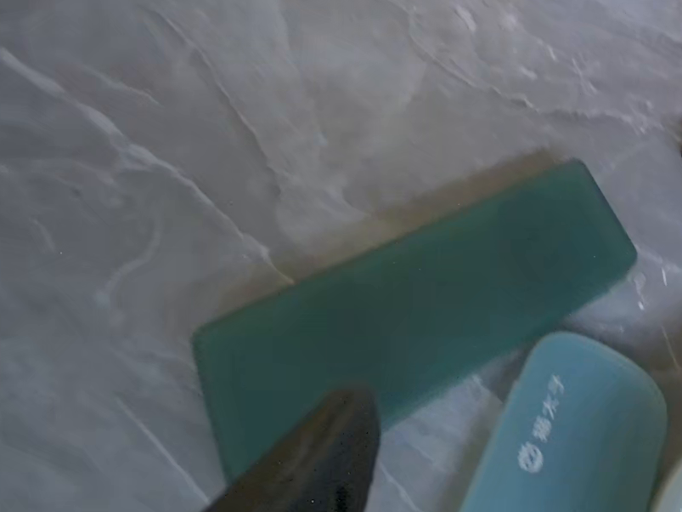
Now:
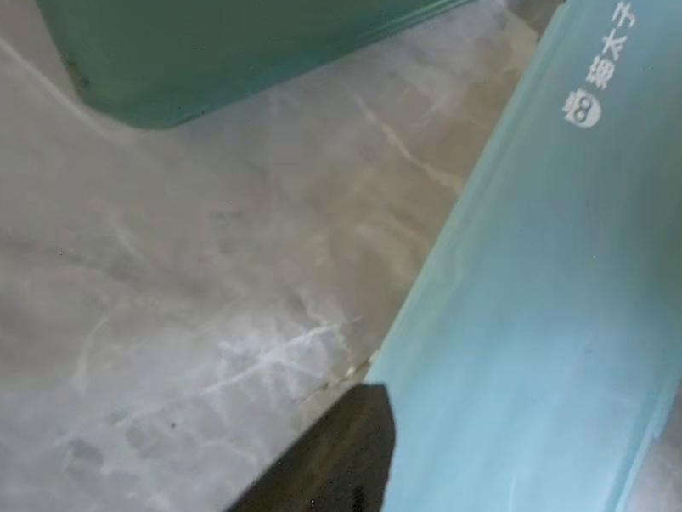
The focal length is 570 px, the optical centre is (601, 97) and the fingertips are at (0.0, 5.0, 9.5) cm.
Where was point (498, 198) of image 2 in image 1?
out of view
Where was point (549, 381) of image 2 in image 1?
out of view
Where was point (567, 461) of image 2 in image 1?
out of view
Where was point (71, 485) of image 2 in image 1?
out of view
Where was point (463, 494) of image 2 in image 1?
out of view
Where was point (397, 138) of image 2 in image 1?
[406, 493]
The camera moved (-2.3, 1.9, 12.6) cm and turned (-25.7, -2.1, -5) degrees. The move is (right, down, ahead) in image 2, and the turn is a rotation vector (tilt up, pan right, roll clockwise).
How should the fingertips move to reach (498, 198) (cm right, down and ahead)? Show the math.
In image 1: out of view, so can't triangulate
Estimated depth ≈ 14.6 cm
Right of the camera ≈ -2.7 cm
Down from the camera ≈ 2.4 cm
From the fingertips = (right, down, depth) − fingertips = (-2.7, 2.4, 14.6) − (0.0, 5.0, 9.5) = (-2.7, -2.6, 5.1) cm
Is that point where the fingertips would close? no
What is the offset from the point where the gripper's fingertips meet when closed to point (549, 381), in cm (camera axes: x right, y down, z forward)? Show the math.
In image 1: out of view, so can't triangulate
Estimated depth ≈ 14.4 cm
Right of the camera ≈ -1.3 cm
Down from the camera ≈ 6.7 cm
From the fingertips = (right, down, depth) − fingertips = (-1.3, 6.7, 14.4) − (0.0, 5.0, 9.5) = (-1.3, 1.7, 4.9) cm
Is that point where the fingertips would close? no
